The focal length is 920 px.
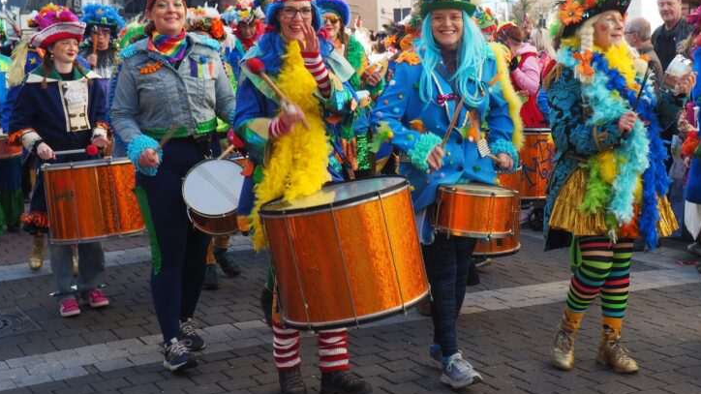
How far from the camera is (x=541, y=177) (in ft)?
26.9

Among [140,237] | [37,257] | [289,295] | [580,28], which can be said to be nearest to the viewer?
[289,295]

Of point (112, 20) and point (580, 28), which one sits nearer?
point (580, 28)

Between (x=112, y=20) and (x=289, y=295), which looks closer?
(x=289, y=295)

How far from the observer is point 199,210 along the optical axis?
5.08 metres

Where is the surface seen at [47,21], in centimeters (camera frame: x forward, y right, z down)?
(680, -222, -129)

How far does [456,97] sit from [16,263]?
212 inches

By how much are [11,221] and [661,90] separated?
306 inches

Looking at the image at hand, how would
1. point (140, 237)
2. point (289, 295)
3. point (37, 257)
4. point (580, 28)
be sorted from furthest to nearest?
1. point (140, 237)
2. point (37, 257)
3. point (580, 28)
4. point (289, 295)

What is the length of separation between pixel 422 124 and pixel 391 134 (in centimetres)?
23

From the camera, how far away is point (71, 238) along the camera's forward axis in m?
6.11

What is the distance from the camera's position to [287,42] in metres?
4.51

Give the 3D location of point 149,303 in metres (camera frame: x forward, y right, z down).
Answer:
(6.83, -1.48, 0.79)

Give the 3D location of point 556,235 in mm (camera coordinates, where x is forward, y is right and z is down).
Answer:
(5220, 1164, 219)

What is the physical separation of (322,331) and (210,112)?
1883 millimetres

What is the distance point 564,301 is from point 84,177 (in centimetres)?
339

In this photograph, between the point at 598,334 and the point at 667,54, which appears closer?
the point at 598,334

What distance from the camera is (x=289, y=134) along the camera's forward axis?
439 cm

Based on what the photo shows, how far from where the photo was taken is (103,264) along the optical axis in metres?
6.80

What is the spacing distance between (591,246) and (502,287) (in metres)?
2.21

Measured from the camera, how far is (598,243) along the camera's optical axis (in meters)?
4.85

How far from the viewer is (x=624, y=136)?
15.8 ft

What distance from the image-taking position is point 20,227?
10.5 meters
